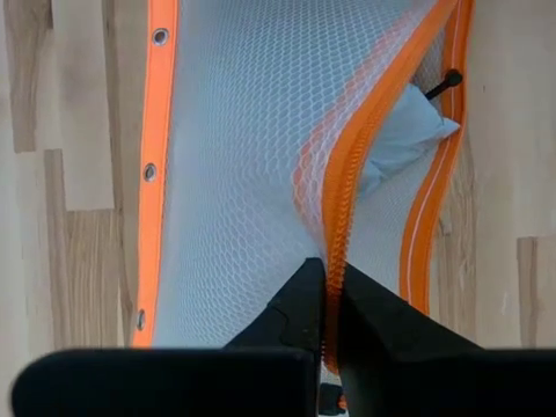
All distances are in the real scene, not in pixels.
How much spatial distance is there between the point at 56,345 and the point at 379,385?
0.342 m

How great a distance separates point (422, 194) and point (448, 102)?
0.070m

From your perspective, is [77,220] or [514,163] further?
[77,220]

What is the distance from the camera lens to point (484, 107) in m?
0.265

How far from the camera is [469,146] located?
0.267m

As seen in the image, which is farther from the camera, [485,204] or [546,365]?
[485,204]

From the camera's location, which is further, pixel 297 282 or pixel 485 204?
pixel 485 204

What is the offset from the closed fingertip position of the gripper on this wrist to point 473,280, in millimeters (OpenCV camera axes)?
(129, 33, 159)

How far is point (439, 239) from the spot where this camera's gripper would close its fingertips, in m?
0.193

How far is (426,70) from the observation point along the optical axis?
26.8cm

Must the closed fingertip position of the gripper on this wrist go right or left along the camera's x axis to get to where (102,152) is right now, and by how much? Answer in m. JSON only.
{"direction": "left", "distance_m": 0.158}

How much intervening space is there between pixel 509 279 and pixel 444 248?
0.168 ft

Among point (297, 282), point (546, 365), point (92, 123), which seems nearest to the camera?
point (546, 365)

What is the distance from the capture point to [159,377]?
0.114 ft

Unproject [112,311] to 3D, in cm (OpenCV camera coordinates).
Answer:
(-13.6, 8.5, 31.3)

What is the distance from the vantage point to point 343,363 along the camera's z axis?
0.276ft

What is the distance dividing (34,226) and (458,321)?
350mm

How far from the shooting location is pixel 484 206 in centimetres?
26.6

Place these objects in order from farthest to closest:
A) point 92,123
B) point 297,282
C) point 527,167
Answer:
point 92,123 → point 527,167 → point 297,282

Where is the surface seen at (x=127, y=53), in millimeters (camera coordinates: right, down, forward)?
(-121, -125, 307)

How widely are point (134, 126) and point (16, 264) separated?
0.158 meters

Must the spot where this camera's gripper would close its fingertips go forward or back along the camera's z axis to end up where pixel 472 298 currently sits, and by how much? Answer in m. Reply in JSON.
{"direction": "forward", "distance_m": 0.160}

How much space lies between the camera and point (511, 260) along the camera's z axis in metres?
0.264

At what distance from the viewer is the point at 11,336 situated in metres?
0.328

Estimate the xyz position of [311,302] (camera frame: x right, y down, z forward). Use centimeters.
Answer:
(0.7, 1.9, 7.5)

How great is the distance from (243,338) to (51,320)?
1.077ft

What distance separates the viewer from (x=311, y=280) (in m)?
0.087
